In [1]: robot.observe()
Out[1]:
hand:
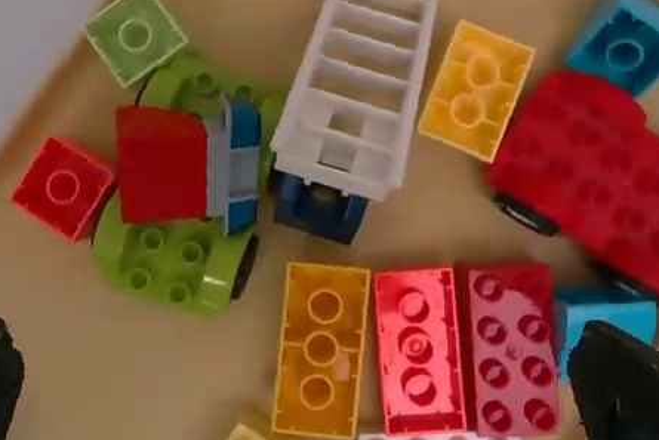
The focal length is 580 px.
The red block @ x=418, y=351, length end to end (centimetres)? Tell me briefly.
Around 6.5 centimetres, longest side.
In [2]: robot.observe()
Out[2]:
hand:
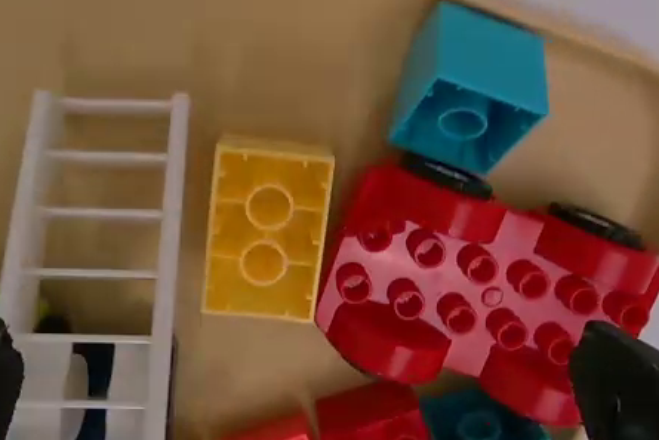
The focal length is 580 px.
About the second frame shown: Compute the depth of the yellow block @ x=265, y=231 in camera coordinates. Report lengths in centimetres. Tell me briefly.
Estimated at 16.4 centimetres.
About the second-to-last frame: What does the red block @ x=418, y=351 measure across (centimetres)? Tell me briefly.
About 3.2 centimetres across.
